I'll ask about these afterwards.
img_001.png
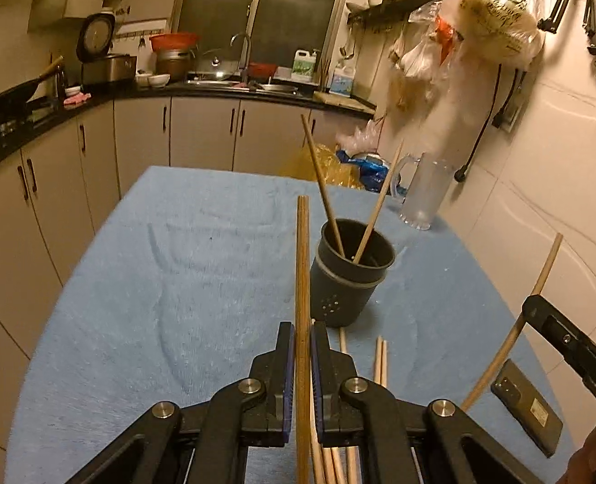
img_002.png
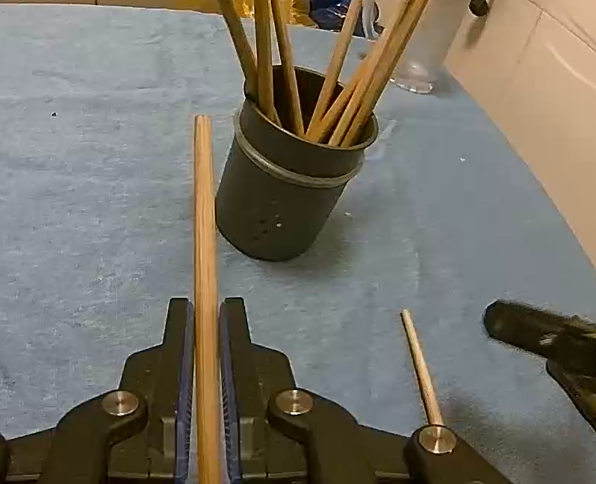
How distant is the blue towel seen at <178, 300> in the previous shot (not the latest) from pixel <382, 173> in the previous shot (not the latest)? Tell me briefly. ~88.1 centimetres
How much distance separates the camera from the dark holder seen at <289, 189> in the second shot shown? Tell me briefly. Looks like 25.9 centimetres.
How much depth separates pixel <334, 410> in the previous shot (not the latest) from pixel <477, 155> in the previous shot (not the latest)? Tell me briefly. Something like 60.6 centimetres.
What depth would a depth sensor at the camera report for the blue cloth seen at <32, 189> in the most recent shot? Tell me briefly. 27.8 centimetres from the camera.
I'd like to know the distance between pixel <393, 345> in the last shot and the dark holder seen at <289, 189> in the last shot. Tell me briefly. 12.3 centimetres
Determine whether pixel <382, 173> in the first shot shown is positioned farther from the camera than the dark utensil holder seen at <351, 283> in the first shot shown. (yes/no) Yes
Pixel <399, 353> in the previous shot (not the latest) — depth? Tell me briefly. 30.0 centimetres, roughly.
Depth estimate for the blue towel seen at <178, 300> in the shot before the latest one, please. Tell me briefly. Looks like 29.9 centimetres.
